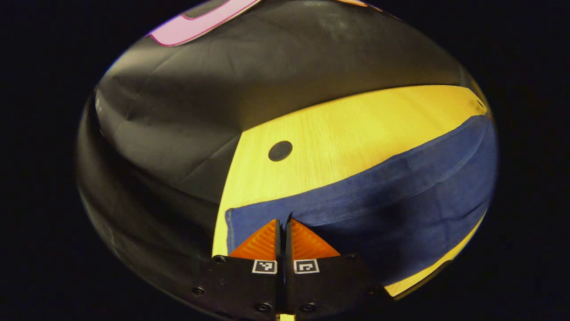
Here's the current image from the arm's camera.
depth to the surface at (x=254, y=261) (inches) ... 2.5
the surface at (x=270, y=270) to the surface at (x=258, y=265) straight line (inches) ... 0.3
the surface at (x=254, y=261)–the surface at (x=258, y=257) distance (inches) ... 0.5
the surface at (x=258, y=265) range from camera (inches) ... 2.4
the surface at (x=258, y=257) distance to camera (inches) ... 3.0
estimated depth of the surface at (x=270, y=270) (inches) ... 2.2
